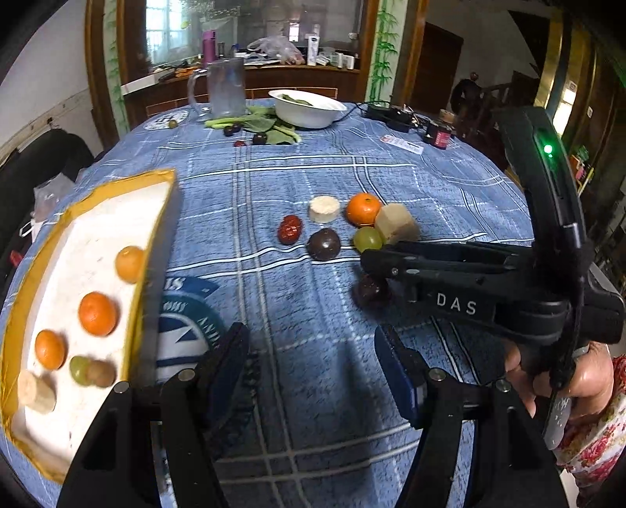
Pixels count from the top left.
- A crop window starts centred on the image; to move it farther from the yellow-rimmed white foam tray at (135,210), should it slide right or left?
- Right.
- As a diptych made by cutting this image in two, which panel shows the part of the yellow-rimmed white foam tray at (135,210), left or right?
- Left.
